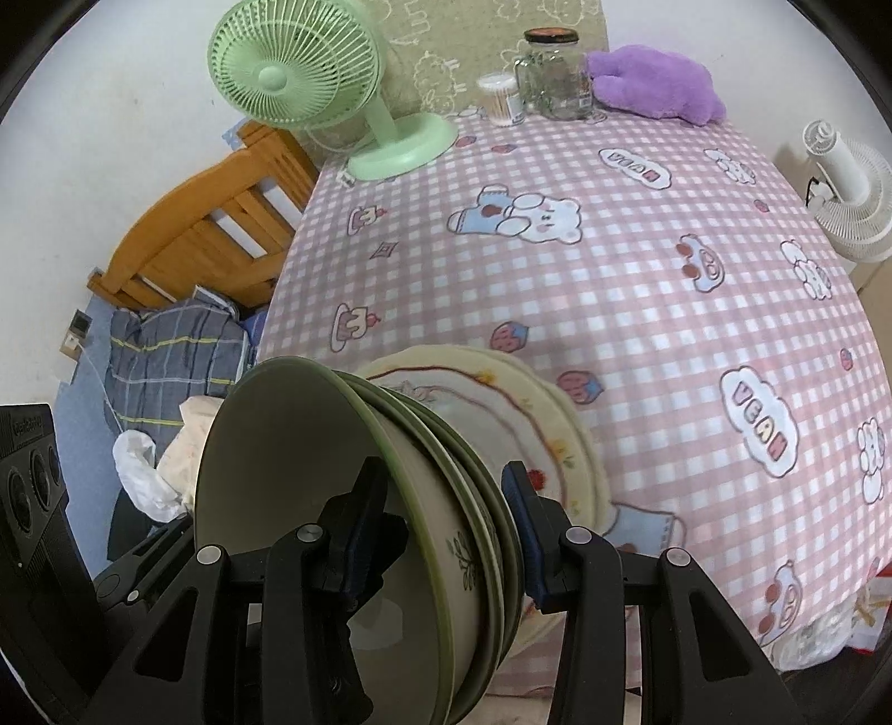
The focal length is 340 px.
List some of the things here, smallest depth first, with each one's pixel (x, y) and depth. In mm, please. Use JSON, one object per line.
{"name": "cotton swab container", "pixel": [503, 103], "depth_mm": 345}
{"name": "wooden chair", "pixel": [176, 246], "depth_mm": 627}
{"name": "plaid fabric", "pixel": [197, 345], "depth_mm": 711}

